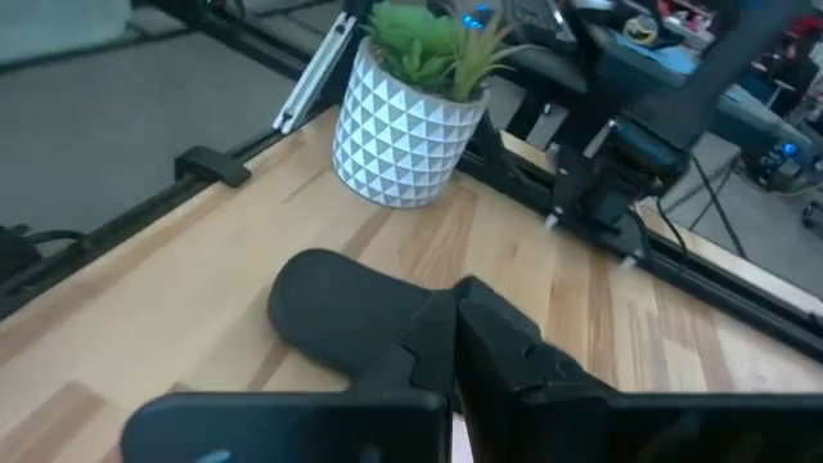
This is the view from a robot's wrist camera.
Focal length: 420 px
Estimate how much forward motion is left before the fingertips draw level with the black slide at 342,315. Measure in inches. The forward offset of the black slide at 342,315 from the gripper's fingertips along the tool axis is 5.7 inches.
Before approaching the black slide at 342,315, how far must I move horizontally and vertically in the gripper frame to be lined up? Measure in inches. In the gripper's own frame, pointing the fingers straight at the black slide at 342,315 calls for a shift of 2.3 inches to the left and 3.6 inches down.
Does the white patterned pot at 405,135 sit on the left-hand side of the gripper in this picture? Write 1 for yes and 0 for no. 1
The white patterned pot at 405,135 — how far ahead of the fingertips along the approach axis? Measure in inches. The gripper's remaining advance to be level with the white patterned pot at 405,135 is 10.9 inches.
